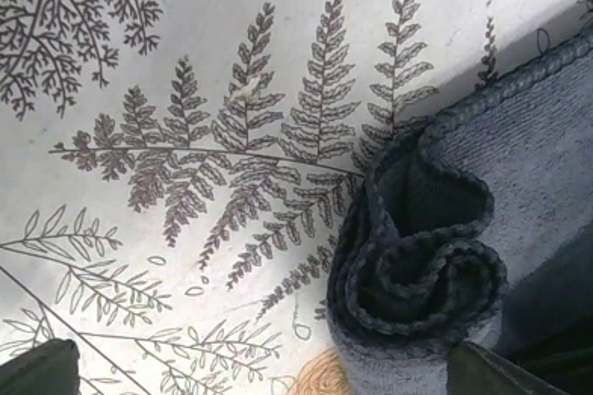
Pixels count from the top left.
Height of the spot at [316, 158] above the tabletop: 0.0 cm
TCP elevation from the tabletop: 3.5 cm
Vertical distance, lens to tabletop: 12.6 cm
